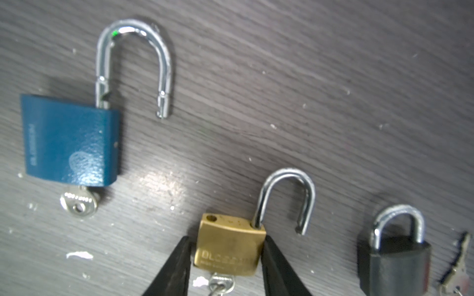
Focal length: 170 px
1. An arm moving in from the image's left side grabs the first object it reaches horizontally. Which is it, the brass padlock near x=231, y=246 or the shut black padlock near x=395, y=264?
the brass padlock
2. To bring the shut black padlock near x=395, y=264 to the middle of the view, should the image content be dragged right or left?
left
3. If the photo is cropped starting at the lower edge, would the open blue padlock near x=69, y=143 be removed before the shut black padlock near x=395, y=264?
no
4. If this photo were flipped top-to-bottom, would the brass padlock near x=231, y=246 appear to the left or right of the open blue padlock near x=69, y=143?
right
